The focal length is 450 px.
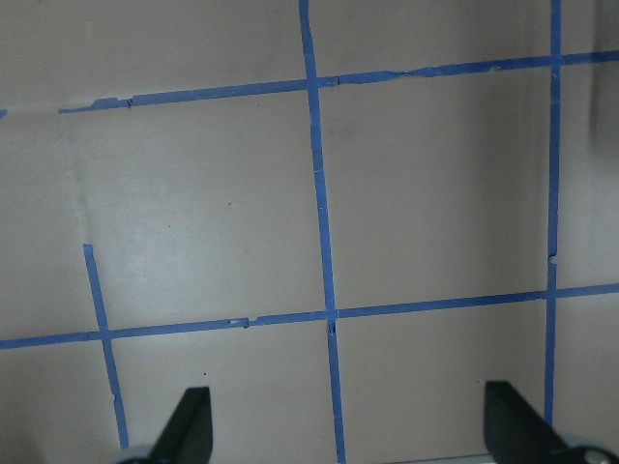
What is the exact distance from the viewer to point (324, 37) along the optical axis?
1.409 ft

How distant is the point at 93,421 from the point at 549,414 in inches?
20.51

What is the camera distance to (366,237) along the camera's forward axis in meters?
0.469

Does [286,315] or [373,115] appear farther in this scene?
[286,315]

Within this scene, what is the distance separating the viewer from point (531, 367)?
0.501 meters

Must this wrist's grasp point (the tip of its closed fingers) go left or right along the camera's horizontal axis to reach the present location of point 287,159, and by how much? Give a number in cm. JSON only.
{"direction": "left", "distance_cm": 3.6}

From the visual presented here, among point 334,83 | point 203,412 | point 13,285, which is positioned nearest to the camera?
point 203,412

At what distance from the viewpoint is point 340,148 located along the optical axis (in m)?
0.450

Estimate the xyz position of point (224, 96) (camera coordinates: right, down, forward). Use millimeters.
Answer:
(-85, -133, 439)

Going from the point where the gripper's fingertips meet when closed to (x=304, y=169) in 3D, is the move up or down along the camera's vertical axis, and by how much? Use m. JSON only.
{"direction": "up", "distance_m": 0.121}

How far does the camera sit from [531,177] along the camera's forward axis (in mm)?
457

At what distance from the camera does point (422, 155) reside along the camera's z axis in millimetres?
453

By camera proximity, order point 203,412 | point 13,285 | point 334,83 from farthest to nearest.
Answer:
point 13,285
point 334,83
point 203,412

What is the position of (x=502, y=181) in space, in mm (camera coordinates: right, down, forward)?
(194, -52, 458)

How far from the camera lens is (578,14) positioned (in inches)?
16.79

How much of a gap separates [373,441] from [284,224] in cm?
27.3

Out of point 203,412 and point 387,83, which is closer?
point 203,412

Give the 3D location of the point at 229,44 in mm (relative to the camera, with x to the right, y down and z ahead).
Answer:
(-78, -179, 430)

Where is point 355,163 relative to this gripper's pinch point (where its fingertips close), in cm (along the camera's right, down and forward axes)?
(3.3, -12.7, 29.4)

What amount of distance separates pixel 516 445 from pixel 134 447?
0.509m

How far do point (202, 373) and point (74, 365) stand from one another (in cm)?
14.1

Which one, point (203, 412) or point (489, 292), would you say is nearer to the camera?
point (203, 412)

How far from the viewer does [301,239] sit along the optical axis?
0.469m

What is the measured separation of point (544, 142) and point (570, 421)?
323 mm

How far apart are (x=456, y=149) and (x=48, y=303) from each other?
455 mm

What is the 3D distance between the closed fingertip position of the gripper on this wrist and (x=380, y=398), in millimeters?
377

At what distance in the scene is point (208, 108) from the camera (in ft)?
1.448
